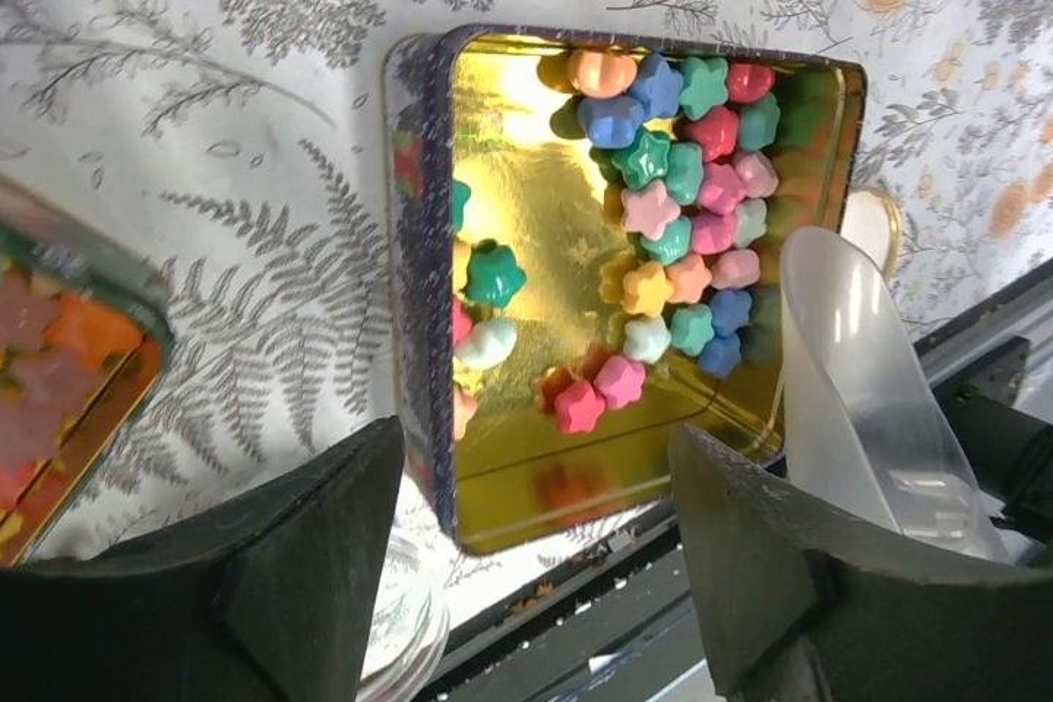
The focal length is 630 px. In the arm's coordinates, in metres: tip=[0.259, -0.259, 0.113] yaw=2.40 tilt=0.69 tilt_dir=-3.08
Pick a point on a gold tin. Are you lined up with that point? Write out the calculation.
Gold tin: pixel (527, 478)
Spot straight below the gripper: (443, 356)
Gap right in the picture ≈ 0.045 m
Gap up in the picture ≈ -0.076 m
Picture right, in the arm's axes = (cos(yaw), sin(yaw)) = (cos(2.40), sin(2.40)) = (-0.737, 0.675)
Picture up, in the arm's axes = (-sin(yaw), cos(yaw)) = (-0.675, -0.737)
Move = gap right * picture right + gap up * picture up = 0.045 * (-0.737, 0.675) + (-0.076) * (-0.675, -0.737) = (0.018, 0.086) m
Goal = tip + move = (0.259, -0.259) + (0.018, 0.086) = (0.277, -0.173) m
Distance to move = sqrt(0.018^2 + 0.086^2) = 0.088 m
Lined up (within 0.02 m)? 0.088 >= 0.02, so no
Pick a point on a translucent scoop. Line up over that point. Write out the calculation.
Translucent scoop: pixel (854, 354)
Spot straight below the gripper: (443, 356)
Gap right in the picture ≈ 0.103 m
Gap up in the picture ≈ 0.005 m
Picture right, in the arm's axes = (cos(yaw), sin(yaw)) = (cos(2.40), sin(2.40)) = (-0.737, 0.675)
Picture up, in the arm's axes = (-sin(yaw), cos(yaw)) = (-0.675, -0.737)
Move = gap right * picture right + gap up * picture up = 0.103 * (-0.737, 0.675) + 0.005 * (-0.675, -0.737) = (-0.079, 0.066) m
Goal = tip + move = (0.259, -0.259) + (-0.079, 0.066) = (0.180, -0.193) m
Distance to move = sqrt((-0.079)^2 + 0.066^2) = 0.103 m
Lined up before the move (within 0.02 m)? 0.103 >= 0.02, so no
